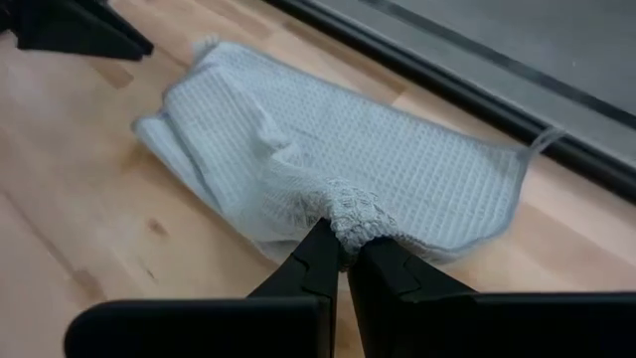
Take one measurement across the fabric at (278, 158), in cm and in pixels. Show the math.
True size ≈ 34.3 cm
Opposite edges: (139, 120), (510, 221)
Size in the image = √((510 - 139)² + (221 - 120)²) = 385 px
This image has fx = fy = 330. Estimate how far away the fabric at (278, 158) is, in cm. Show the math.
Distance from the camera = focal length × true size / size in the image = 330 × 34.3 / 385 = 29.4 cm
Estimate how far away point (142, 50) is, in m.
0.273
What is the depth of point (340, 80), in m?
0.350
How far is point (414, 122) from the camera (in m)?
0.318
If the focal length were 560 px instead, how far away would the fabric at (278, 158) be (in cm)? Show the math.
Distance from the camera = focal length × true size / size in the image = 560 × 34.3 / 385 = 49.9 cm
